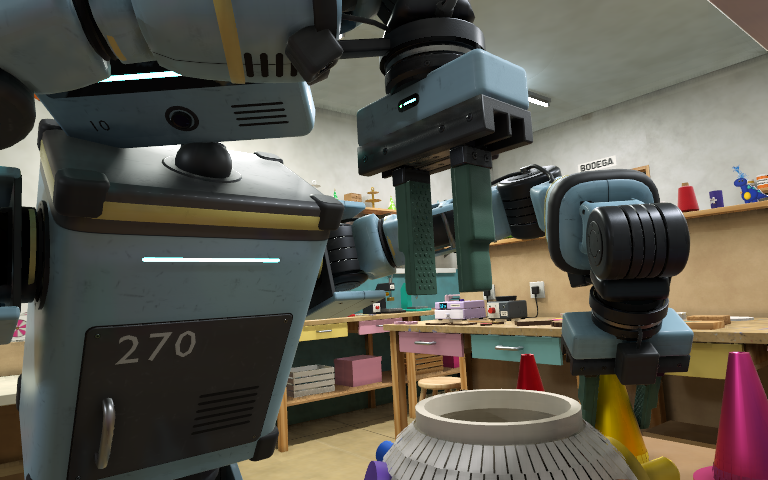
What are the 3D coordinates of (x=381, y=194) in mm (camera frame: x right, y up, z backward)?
(-25, 449, -4943)

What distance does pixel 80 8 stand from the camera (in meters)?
0.266

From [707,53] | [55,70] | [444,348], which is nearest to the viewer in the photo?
[55,70]

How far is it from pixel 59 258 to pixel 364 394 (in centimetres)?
424.6

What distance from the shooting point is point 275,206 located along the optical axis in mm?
637

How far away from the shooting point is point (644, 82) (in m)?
4.411

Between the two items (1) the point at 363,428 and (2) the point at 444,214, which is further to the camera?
(1) the point at 363,428

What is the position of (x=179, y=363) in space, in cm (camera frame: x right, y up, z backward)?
(-26.6, -16.1, -65.2)

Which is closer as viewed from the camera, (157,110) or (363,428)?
(157,110)

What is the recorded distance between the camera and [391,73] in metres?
0.313

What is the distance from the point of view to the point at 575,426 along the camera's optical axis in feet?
0.819

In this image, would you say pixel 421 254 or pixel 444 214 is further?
pixel 444 214

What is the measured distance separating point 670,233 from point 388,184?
4.622 m

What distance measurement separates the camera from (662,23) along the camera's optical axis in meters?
3.418

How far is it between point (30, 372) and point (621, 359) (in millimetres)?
710

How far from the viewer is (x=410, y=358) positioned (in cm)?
410.9

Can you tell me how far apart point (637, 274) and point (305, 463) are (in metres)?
3.043

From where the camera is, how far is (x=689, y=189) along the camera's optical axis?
2063 millimetres

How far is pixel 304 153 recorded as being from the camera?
4449mm

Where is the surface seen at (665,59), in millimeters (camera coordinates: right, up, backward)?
(2235, 1433, -3975)

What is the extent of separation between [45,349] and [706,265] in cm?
219.0

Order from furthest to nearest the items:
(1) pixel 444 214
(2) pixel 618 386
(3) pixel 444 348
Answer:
(3) pixel 444 348 → (1) pixel 444 214 → (2) pixel 618 386

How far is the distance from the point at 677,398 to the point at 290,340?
1941mm
